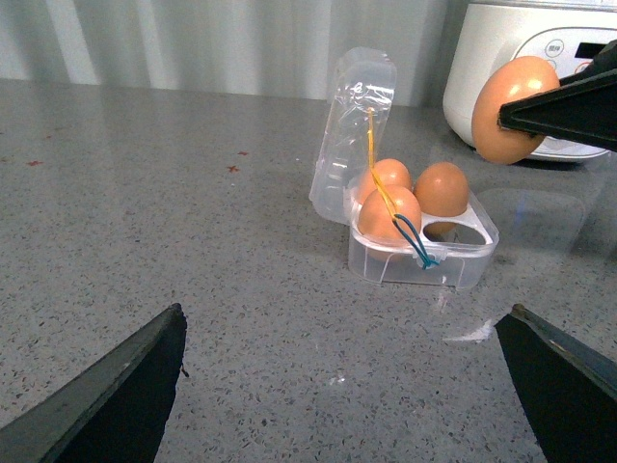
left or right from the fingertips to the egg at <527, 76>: right
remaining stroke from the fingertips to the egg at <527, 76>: 13.7 centimeters
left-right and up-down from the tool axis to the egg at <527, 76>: right: 10.7 centimeters, then up: 4.3 centimeters
